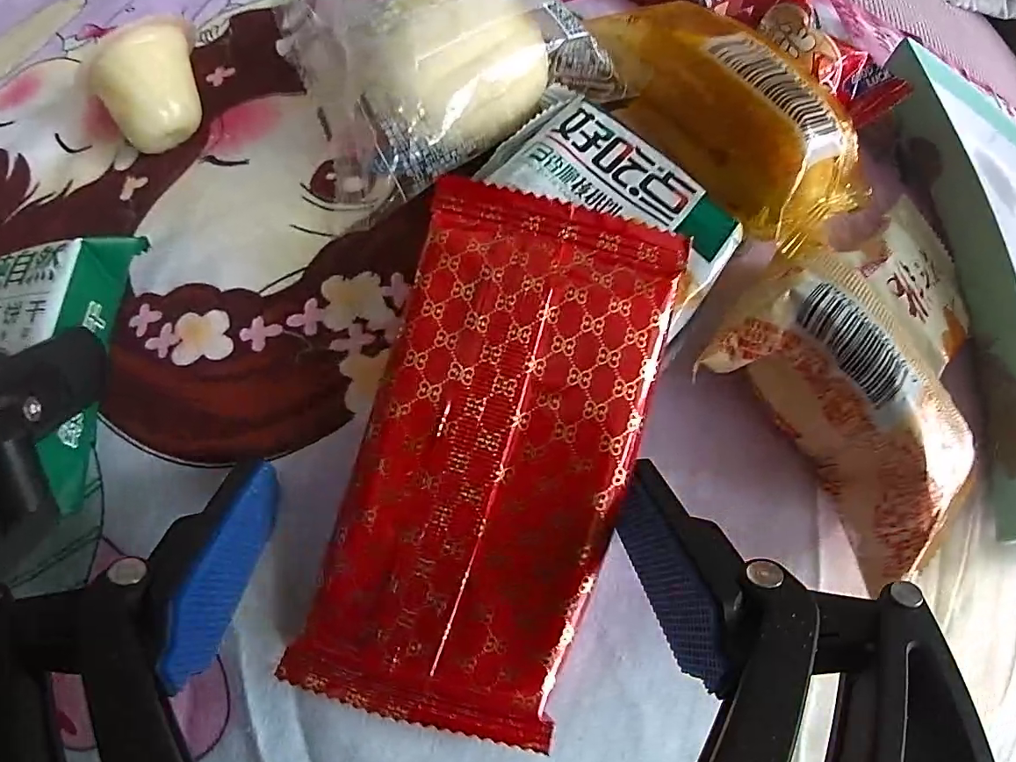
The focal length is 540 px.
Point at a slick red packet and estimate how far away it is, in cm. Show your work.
Position in the image: (492, 436)
Endpoints: (369, 427), (621, 502)
Span in pixels = √((621 − 369)² + (502 − 427)²) = 263 px
Actual span ≈ 5.3 cm
Depth = focal length × actual span / span in pixels = 540 × 5.3 / 263 = 10.9 cm
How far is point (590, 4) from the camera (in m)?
0.21
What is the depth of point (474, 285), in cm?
11.5
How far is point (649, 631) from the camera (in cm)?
10.3
